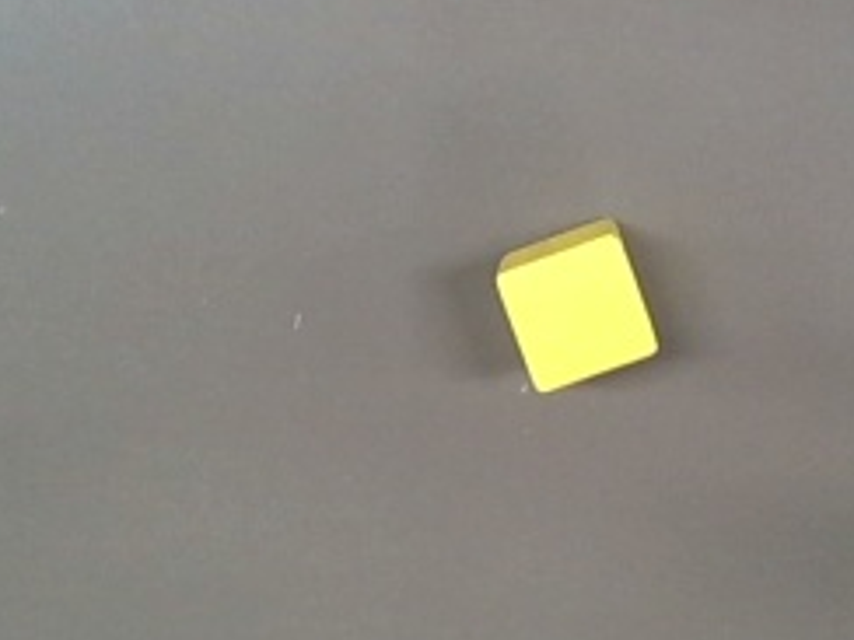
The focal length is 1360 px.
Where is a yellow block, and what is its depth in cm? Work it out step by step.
Pixel: (575, 302)
Endpoints: (553, 240), (597, 372)
Size in pixels = sqrt((597 - 553)^2 + (372 - 240)^2) = 139 px
Physical size ≈ 5.3 cm
Distance = focal length * physical size / size in pixels = 1360 * 5.3 / 139 = 51.9 cm
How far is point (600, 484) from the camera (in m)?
0.570
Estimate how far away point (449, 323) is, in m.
0.562
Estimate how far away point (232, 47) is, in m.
0.549
